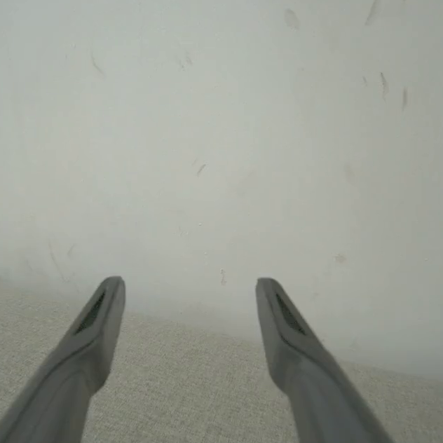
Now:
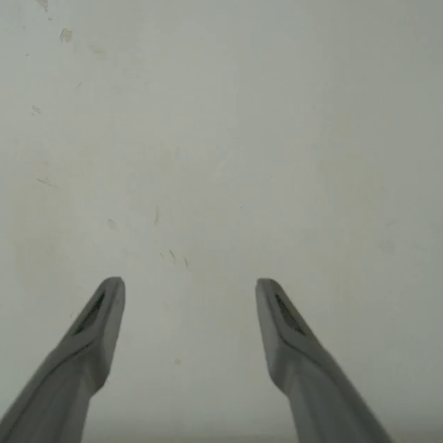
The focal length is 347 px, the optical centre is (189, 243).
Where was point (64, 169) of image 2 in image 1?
out of view
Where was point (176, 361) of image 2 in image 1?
[340, 258]
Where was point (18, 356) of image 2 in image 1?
[127, 218]
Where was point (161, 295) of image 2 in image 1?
[343, 155]
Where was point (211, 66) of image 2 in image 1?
out of view
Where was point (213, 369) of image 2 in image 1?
[394, 279]
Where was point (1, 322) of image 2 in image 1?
[110, 172]
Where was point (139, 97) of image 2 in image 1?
out of view
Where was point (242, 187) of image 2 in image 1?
out of view
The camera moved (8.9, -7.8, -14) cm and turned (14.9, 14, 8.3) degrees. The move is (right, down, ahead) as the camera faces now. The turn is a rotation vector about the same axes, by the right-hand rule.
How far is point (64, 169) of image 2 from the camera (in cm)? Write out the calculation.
In image 1: out of view, so can't triangulate
Depth ≈ 45.4 cm
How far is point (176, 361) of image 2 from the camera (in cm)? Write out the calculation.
In image 1: (340, 258)
Lens distortion: small
With the camera's turn undone = (340, 258) rotated by (-14.9, -14, -8.3) degrees = (258, 331)
Shift in x = 258 − 176 = 82 px
Pixels from centre = 258 − 189 = 69 px
Depth = (focal length × move right − pixels from centre × move ahead) ÷ shift = (347 × 8.9 − 69 × (-14)) ÷ 82 = (3088.3 − (-966)) ÷ 82 = 4054.3 ÷ 82 = 49.4 cm
